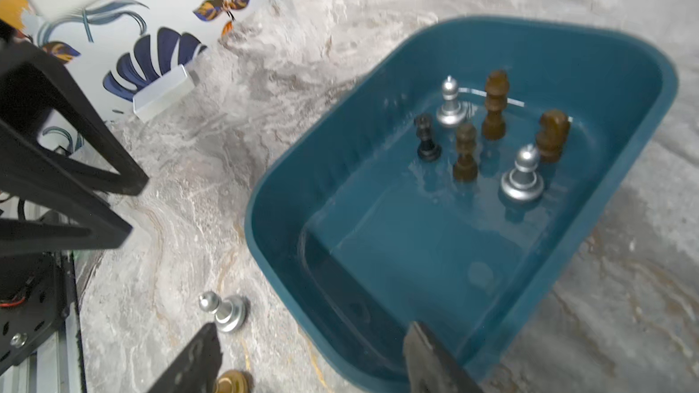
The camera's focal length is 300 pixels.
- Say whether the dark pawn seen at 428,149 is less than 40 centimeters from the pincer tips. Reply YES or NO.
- YES
